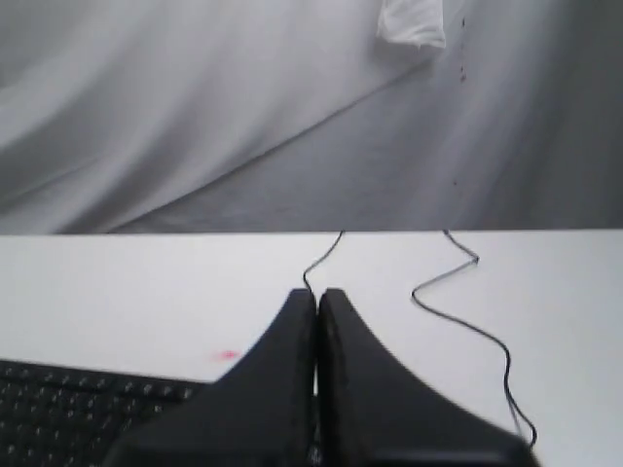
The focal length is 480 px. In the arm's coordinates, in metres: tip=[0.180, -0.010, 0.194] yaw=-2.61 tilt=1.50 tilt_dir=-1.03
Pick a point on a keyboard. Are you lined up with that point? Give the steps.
Keyboard: at (63, 415)
Going straight down, the gripper lands: below the picture
Gap right in the picture ≈ -0.227 m
Gap up in the picture ≈ 0.200 m
Picture right, in the arm's axes = (cos(yaw), sin(yaw)) = (cos(-2.61), sin(-2.61)) = (-0.862, -0.507)
Picture up, in the arm's axes = (-sin(yaw), cos(yaw)) = (0.507, -0.862)
Move = gap right · picture right + gap up · picture up = -0.227 · (-0.862, -0.507) + 0.200 · (0.507, -0.862) = (0.297, -0.057) m
New position = tip + move = (0.180, -0.010) + (0.297, -0.057) = (0.477, -0.067) m
Distance to move = √(0.297² + (-0.057)²) = 0.302 m
Lined up (within 0.02 m)? 0.302 ≥ 0.02, so no
